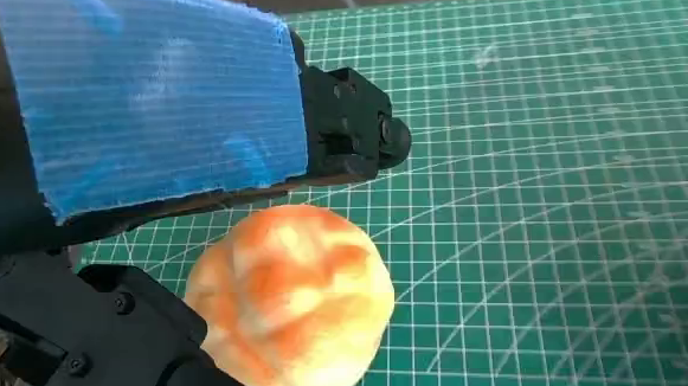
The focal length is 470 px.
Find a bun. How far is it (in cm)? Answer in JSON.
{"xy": [291, 303], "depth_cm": 14.8}
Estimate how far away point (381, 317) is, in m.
0.158
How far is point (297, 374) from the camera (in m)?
0.149
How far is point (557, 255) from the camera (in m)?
0.197
